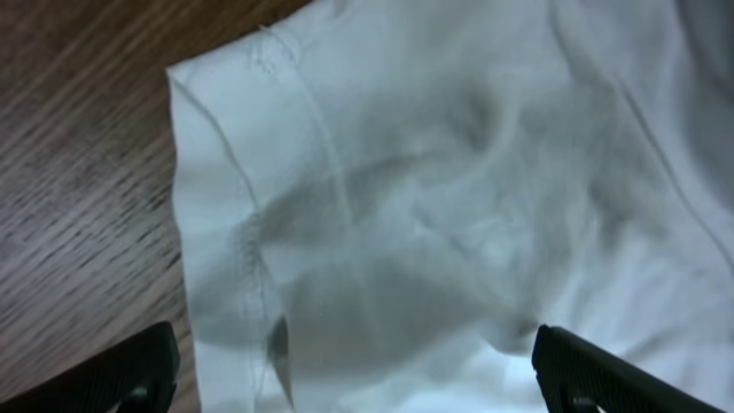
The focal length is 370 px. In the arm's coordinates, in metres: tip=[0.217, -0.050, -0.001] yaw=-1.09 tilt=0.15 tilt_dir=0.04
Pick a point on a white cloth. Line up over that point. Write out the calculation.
White cloth: pixel (406, 244)
Where the gripper would land: (360, 311)
Error right in the picture ≈ 0.014 m
Error up in the picture ≈ 0.020 m
Picture right, in the arm's axes = (cos(yaw), sin(yaw)) = (cos(-1.09), sin(-1.09)) = (0.462, -0.887)
Picture up, in the arm's axes = (-sin(yaw), cos(yaw)) = (0.887, 0.462)
Move = error right × picture right + error up × picture up = 0.014 × (0.462, -0.887) + 0.020 × (0.887, 0.462) = (0.024, -0.003) m
Target = tip + move = (0.217, -0.050) + (0.024, -0.003) = (0.241, -0.053) m
Distance to move = √(0.024² + (-0.003)²) = 0.024 m
Lined up already (within 0.02 m)? 0.024 ≥ 0.02, so no
